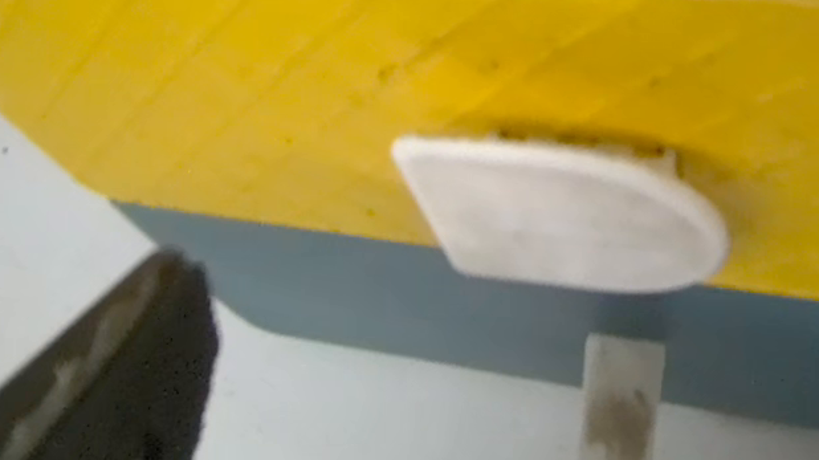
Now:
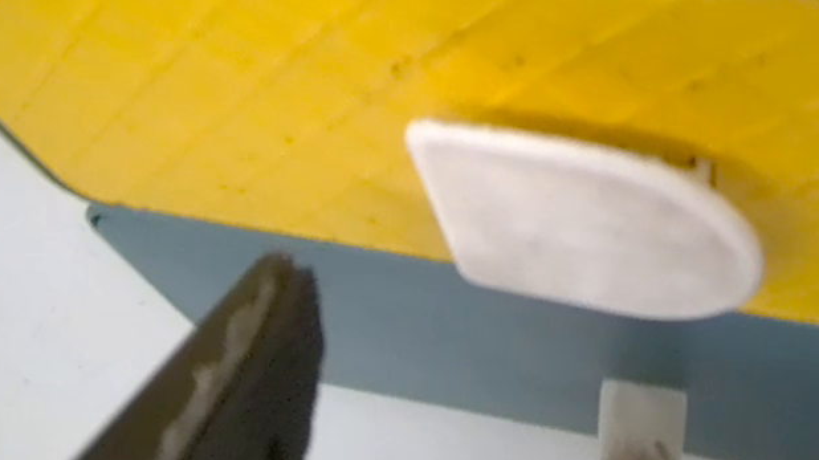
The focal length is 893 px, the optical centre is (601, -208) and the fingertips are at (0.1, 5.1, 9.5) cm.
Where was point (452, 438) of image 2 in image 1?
[450, 390]
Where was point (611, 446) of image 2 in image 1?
[595, 393]
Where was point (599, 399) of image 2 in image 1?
[584, 352]
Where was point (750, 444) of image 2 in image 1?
[727, 395]
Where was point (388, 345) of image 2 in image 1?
[397, 315]
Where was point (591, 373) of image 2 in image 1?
[578, 330]
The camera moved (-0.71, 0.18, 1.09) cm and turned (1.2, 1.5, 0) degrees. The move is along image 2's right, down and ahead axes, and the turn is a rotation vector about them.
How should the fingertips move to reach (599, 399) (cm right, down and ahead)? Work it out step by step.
Match in image 1: (584, 352)
Lens distortion: small
Without the rotation = (584, 352) rotated by (-1.2, -1.5, 0) degrees = (560, 379)
Parallax in x = 560 - 599 = -39 px
Pixels from centre = 560 - 601 = -41 px
Depth = (focal length · move right - pixels from centre · move ahead) / parallax = (893 · (-0.71) - (-41) · 1.09) / (-39) = (-634.03 - (-44.69)) / (-39) = -589.34 / (-39) = 15.1 cm
Right of the camera ≈ 0.0 cm
Down from the camera ≈ 9.6 cm
Offset = (right, down, depth) - fingertips = (0.0, 9.6, 15.1) - (0.1, 5.1, 9.5) = (-0.1, 4.5, 5.6) cm
Would the fingertips close on that exact spot? no
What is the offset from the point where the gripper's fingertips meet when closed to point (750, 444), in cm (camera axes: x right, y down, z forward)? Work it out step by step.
Match in image 1: (727, 395)
Lens distortion: small
Without the rotation = (727, 395) rotated by (-1.2, -1.5, 0) degrees = (705, 421)
Parallax in x = 705 - 750 = -45 px
Pixels from centre = 705 - 601 = 104 px
Depth = (focal length · move right - pixels from centre · move ahead) / parallax = (893 · (-0.71) - 104 · 1.09) / (-45) = (-634.03 - 113.36) / (-45) = -747.39 / (-45) = 16.6 cm
Right of the camera ≈ 2.8 cm
Down from the camera ≈ 11.3 cm
Offset = (right, down, depth) - fingertips = (2.8, 11.3, 16.6) - (0.1, 5.1, 9.5) = (2.7, 6.2, 7.1) cm
Would the fingertips close on that exact spot? no
